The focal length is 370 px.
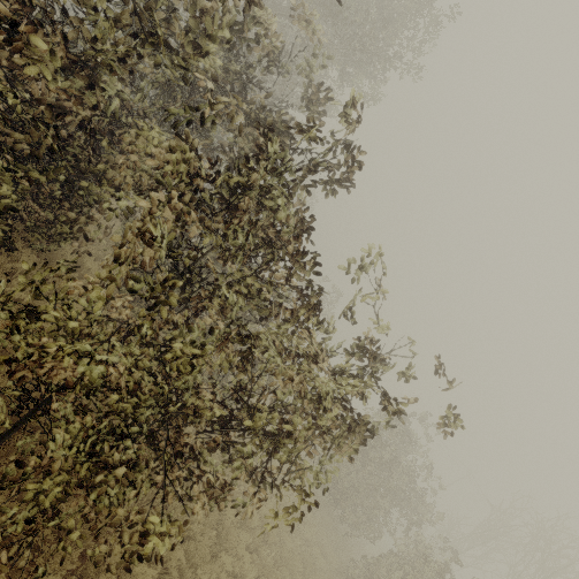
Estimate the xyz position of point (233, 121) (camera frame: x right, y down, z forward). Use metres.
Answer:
(-0.49, -1.43, 3.22)

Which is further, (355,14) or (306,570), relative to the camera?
(355,14)

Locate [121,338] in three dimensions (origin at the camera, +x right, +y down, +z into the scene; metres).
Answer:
(-1.84, 0.55, 3.93)

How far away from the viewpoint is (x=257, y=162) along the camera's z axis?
3.28m

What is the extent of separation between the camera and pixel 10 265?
6.85m

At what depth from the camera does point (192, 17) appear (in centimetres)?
414

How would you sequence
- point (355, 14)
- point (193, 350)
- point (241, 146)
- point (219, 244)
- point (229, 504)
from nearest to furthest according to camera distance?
point (193, 350) → point (219, 244) → point (241, 146) → point (229, 504) → point (355, 14)

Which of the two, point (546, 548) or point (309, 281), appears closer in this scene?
point (309, 281)

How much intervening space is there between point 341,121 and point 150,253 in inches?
100

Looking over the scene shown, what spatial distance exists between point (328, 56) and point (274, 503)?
13.1 meters

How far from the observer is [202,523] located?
8184 millimetres

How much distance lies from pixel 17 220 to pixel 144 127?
605cm

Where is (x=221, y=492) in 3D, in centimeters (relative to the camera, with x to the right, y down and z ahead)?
(-86, 254, 444)

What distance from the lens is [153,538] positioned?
10.3 ft

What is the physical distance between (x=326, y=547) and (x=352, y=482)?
3.22 metres

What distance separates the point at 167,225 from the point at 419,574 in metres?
16.2

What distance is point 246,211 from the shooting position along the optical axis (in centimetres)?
343

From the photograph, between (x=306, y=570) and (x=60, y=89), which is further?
(x=306, y=570)

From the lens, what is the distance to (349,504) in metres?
18.6

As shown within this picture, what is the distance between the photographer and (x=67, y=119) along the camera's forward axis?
4.93 meters

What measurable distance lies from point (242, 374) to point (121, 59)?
3659 millimetres

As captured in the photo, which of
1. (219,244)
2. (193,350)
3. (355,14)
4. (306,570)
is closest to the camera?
(193,350)

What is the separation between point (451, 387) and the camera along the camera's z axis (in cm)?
511
